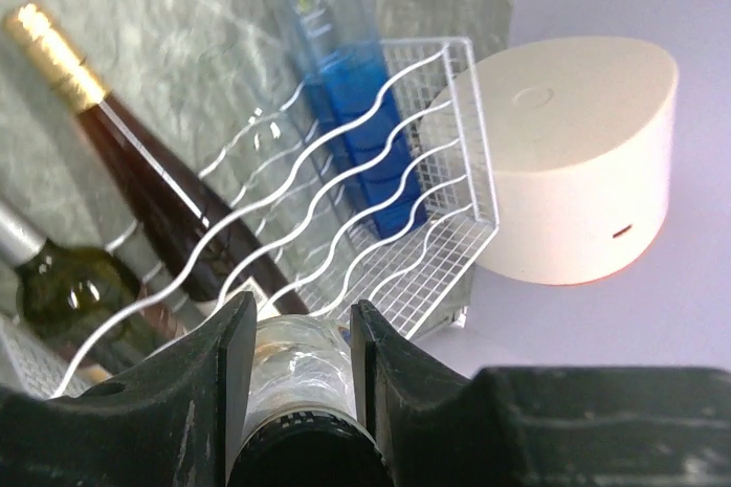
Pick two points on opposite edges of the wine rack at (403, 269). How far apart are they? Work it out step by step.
Real span: about 21.5 cm
Edges: (307, 134), (495, 232)
Span in pixels = sqrt((495 - 307)^2 + (232 - 134)^2) = 212 px
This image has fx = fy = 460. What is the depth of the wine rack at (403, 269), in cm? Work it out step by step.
Depth = focal length * real span / span in pixels = 460 * 21.5 / 212 = 46.7 cm
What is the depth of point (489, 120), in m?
0.471
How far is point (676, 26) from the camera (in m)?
0.509
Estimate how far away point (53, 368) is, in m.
0.289
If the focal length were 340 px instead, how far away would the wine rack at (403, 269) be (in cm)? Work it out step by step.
Depth = focal length * real span / span in pixels = 340 * 21.5 / 212 = 34.5 cm
